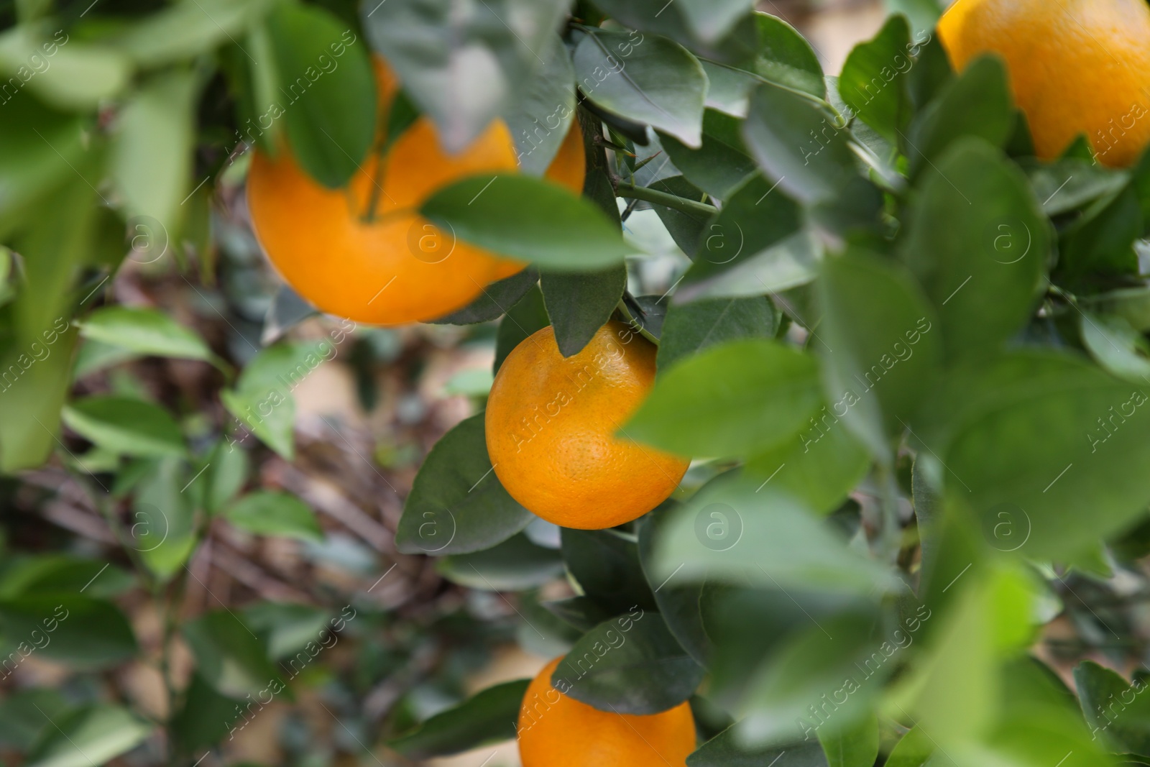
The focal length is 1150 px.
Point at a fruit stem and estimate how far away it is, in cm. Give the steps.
Pixel: (664, 199)
Edges: (615, 187), (716, 212)
Size in pixels = sqrt((716 - 615)^2 + (212 - 187)^2) = 104 px
True size ≈ 3.4 cm
Depth = focal length * true size / size in pixels = 1150 * 3.4 / 104 = 37.6 cm
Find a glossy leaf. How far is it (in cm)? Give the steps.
Pixel: (459, 499)
Edges: (440, 554), (482, 414)
Size in pixels = sqrt((482 - 440)^2 + (554 - 414)^2) = 146 px
True size ≈ 5.4 cm
Depth = focal length * true size / size in pixels = 1150 * 5.4 / 146 = 42.5 cm
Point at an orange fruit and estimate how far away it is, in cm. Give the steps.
Pixel: (385, 239)
Edges: (259, 239), (581, 189)
Size in pixels = sqrt((581 - 259)^2 + (239 - 189)^2) = 326 px
True size ≈ 8.5 cm
Depth = focal length * true size / size in pixels = 1150 * 8.5 / 326 = 30.0 cm
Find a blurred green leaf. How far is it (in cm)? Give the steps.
Pixel: (977, 247)
Edges: (971, 139), (985, 353)
Size in pixels = sqrt((985 - 971)^2 + (353 - 139)^2) = 214 px
True size ≈ 4.6 cm
Depth = focal length * true size / size in pixels = 1150 * 4.6 / 214 = 24.7 cm
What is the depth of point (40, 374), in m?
0.30
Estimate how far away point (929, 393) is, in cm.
25.5
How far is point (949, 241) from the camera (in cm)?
25.1
